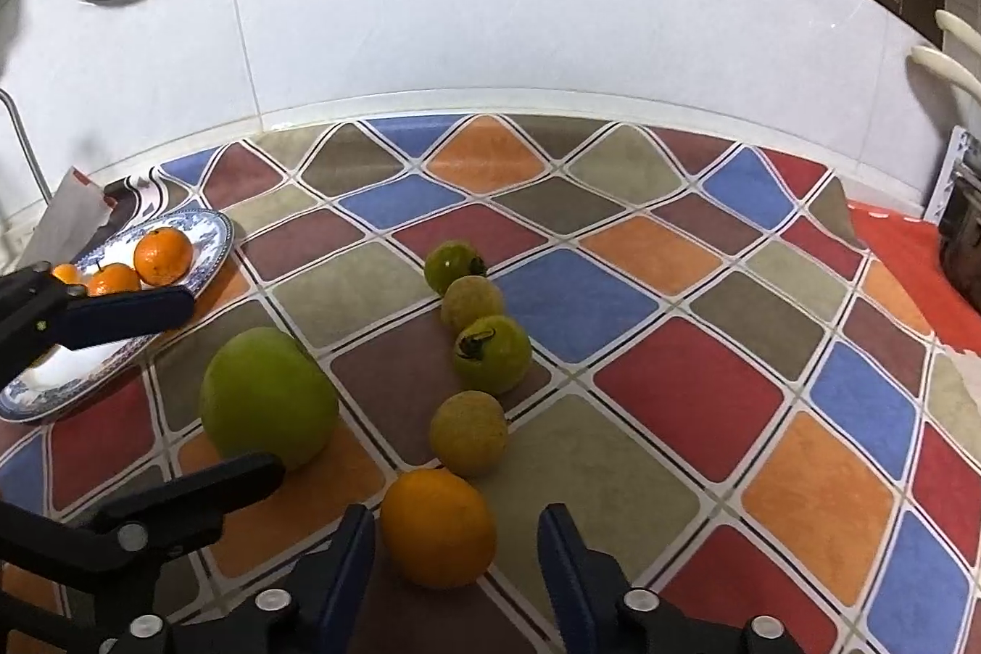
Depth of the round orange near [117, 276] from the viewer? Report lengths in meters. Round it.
0.20 meters
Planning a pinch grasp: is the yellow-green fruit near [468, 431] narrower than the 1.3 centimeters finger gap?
no
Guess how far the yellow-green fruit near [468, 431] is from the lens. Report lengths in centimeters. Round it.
13 centimeters
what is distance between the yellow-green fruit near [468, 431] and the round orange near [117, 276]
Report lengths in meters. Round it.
0.23 meters
